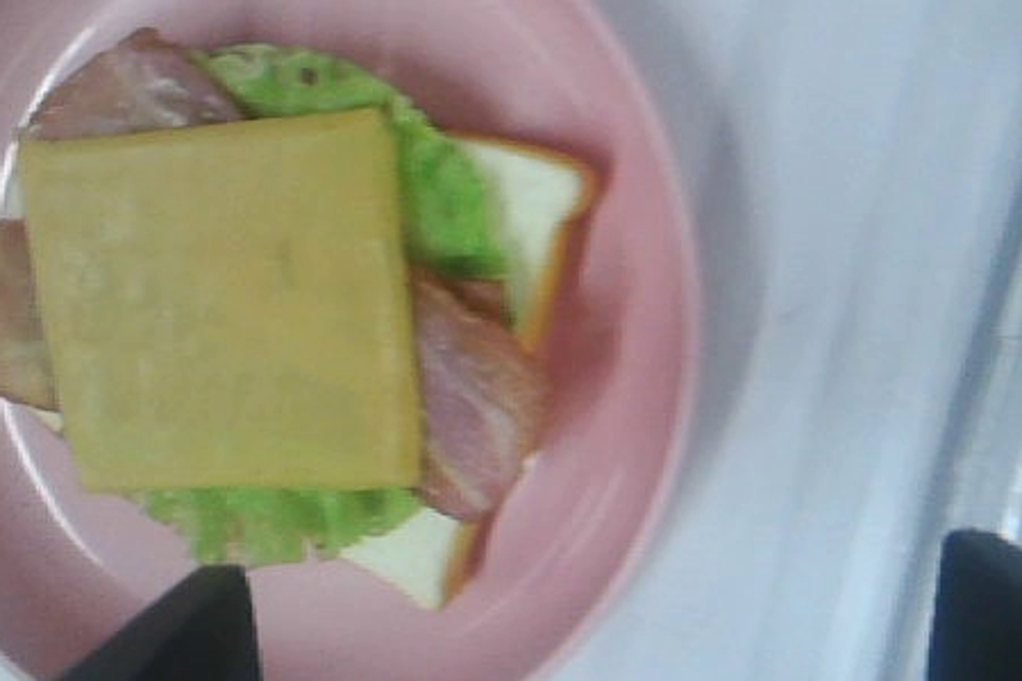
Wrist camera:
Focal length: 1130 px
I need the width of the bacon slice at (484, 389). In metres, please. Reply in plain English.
Around 0.027 meters across.
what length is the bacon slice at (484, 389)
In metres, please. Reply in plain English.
It measures roughly 0.042 meters.
